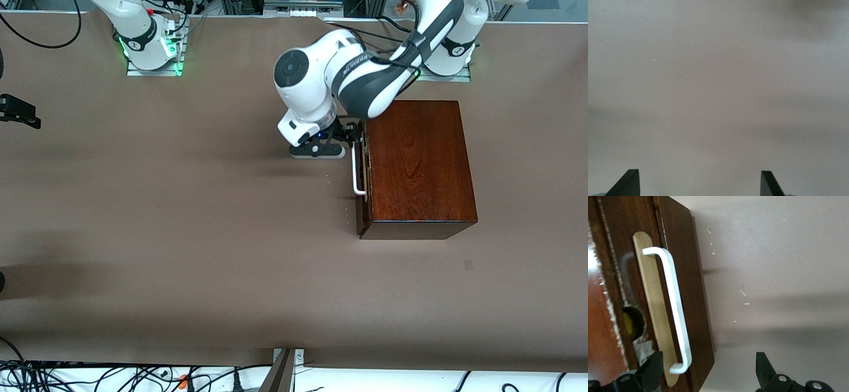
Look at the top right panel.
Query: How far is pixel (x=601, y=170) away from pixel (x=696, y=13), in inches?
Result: 21.6 in
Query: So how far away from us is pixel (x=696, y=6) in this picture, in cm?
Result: 50.0 cm
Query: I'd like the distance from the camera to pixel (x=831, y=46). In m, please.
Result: 0.516 m
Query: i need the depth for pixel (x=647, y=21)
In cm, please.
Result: 51.1 cm
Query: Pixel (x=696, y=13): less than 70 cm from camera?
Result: yes
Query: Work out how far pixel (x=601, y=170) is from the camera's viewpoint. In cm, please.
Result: 63.0 cm
